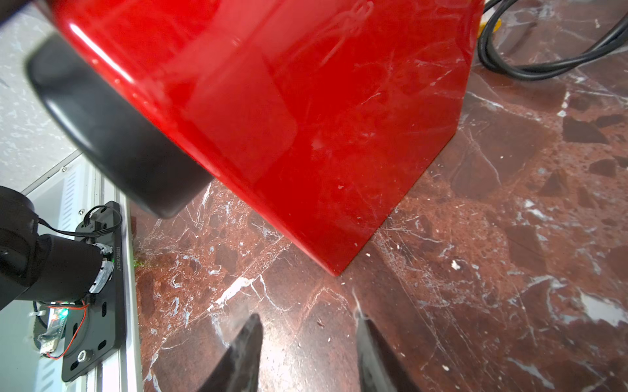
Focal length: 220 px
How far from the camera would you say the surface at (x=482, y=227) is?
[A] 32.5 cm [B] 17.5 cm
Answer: [B]
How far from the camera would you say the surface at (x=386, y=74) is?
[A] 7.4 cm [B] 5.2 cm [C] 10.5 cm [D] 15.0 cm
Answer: [C]
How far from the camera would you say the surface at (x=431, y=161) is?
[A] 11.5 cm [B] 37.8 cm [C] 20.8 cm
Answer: [C]
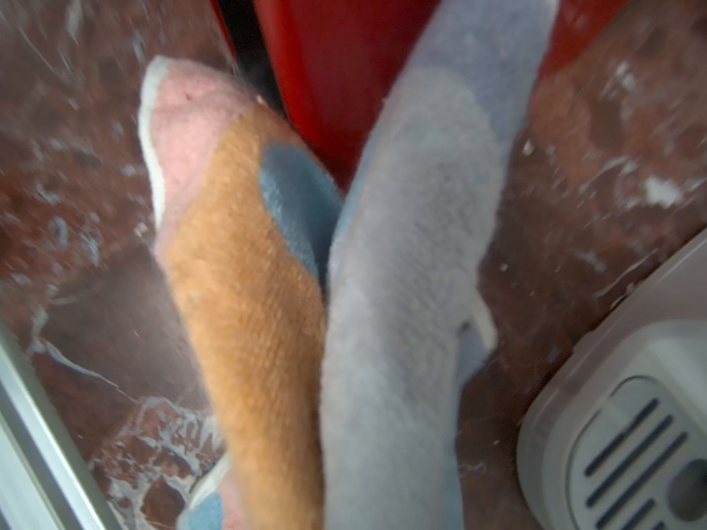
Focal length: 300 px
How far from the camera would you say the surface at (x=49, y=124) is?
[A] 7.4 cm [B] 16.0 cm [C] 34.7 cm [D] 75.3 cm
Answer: [B]
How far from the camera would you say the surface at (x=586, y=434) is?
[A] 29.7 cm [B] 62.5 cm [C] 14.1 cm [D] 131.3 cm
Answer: [C]
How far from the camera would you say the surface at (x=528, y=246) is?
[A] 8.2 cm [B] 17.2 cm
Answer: [B]
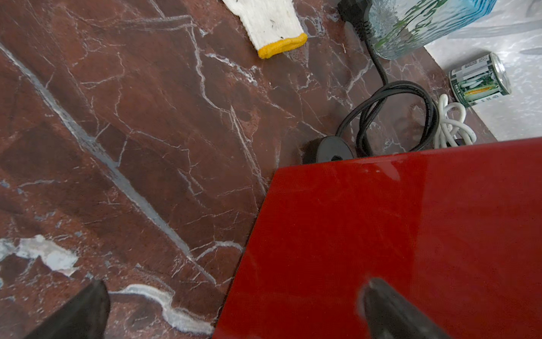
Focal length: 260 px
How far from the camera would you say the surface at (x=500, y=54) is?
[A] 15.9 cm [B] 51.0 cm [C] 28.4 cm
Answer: [B]
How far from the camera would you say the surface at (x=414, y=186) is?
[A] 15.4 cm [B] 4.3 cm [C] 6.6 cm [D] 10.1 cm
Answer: [A]
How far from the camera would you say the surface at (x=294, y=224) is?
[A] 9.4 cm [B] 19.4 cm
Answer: [B]
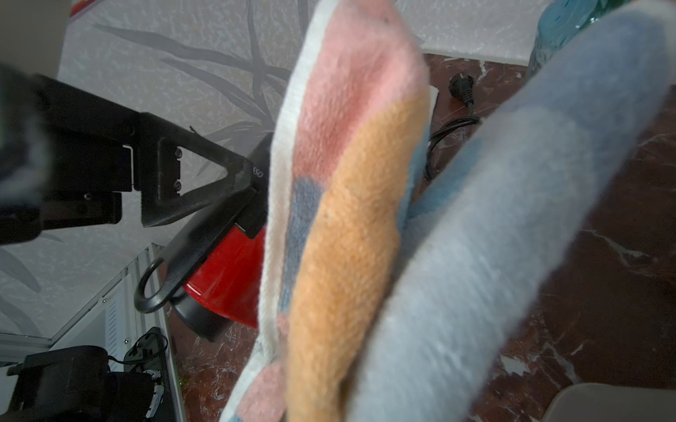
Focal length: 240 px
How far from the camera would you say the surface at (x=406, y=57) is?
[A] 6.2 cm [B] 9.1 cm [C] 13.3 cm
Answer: [A]
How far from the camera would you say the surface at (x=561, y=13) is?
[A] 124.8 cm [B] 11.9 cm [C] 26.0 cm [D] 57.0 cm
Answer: [C]
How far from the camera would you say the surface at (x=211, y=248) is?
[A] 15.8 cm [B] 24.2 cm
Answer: [A]
